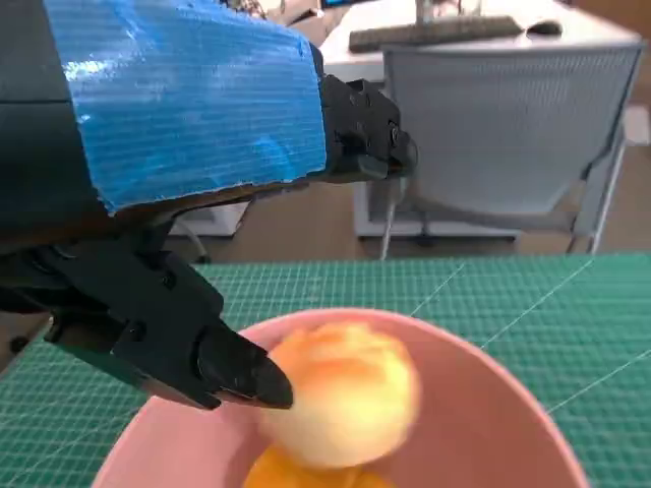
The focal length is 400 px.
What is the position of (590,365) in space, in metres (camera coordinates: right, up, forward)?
(0.199, -0.089, 0.295)

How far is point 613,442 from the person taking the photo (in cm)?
24.9

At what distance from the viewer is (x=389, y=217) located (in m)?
1.105

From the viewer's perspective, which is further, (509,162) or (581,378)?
(509,162)

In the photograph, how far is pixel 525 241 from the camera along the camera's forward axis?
144.9cm

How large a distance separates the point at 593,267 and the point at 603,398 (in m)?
0.151

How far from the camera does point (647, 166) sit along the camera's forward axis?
1.785 meters

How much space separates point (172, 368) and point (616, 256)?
0.438 m

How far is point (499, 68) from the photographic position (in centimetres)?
77.1

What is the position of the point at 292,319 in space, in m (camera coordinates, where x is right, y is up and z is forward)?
(-0.019, -0.044, 0.239)

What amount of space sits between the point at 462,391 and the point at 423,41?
91.7 centimetres

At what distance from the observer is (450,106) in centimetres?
83.3

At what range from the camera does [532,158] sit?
33.67 inches

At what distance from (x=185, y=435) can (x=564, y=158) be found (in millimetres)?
899

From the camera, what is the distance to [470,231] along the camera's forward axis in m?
1.465

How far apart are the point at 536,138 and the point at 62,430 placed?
0.907 metres

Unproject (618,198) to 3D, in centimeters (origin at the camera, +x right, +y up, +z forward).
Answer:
(119.9, 19.4, 160.6)

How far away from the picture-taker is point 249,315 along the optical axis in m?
0.384

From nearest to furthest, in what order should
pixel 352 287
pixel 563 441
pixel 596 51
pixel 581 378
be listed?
pixel 563 441
pixel 581 378
pixel 352 287
pixel 596 51

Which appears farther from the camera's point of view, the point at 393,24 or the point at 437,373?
the point at 393,24

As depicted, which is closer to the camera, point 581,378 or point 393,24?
point 581,378

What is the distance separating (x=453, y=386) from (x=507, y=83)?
2.460 feet

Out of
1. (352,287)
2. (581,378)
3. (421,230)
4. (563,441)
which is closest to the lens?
(563,441)
